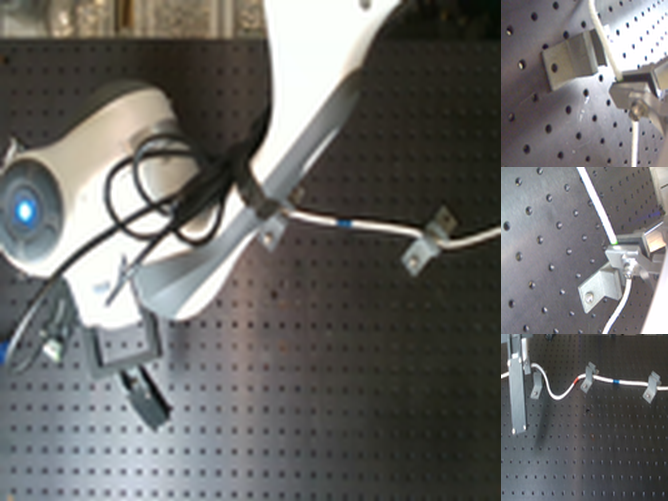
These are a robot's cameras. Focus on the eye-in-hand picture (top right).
**Question:** Calculate the distance from the point at 591,137 to the point at 521,166. (in cm) Round it. Spell it out.
**Answer:** eight centimetres

**Question:** what is distance between the point at 582,23 and the point at 544,25
(in cm) Round it. Spell it out.
**Answer:** five centimetres

**Question:** Kindly provide the distance between the point at 596,99 and the point at 560,79. (in cm) Round it. Spell it out.
**Answer:** five centimetres

**Question:** Camera distance of the point at 596,99? (in cm) Round it. Spell it out.
**Answer:** eighteen centimetres

**Question:** What's the distance from my viewpoint to the point at 521,166? (in cm) Round it. Spell it out.
**Answer:** thirteen centimetres

**Question:** Can you tell me whether the point at 582,23 or the point at 560,79 is closer to the camera?
**Answer:** the point at 560,79

**Question:** What's the range from the camera to the point at 591,137? (in cm) Round it. Spell it out.
**Answer:** eighteen centimetres

